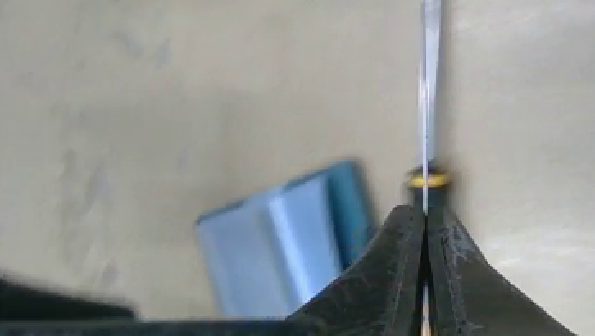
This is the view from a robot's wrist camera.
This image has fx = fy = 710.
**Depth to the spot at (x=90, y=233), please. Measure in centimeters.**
60.4 cm

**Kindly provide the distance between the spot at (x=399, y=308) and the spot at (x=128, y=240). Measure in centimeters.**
49.4 cm

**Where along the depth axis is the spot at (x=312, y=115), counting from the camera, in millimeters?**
393 mm

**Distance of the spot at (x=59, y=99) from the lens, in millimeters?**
600 mm

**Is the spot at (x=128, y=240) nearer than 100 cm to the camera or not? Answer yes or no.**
yes

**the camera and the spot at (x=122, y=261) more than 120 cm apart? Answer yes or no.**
no

